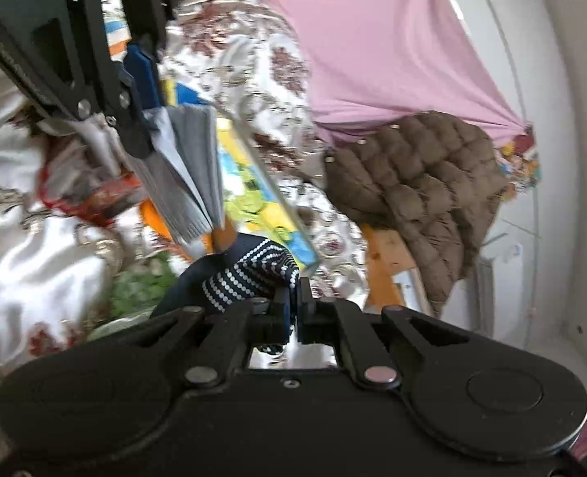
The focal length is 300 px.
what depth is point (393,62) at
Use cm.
I'd say 107.7 centimeters.
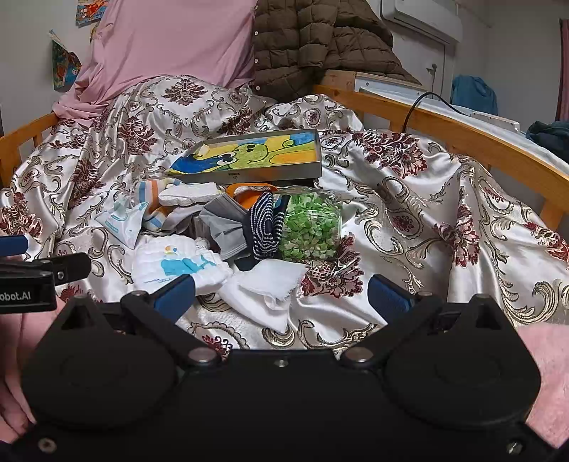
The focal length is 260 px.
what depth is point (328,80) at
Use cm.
I'd say 96.1 centimeters.
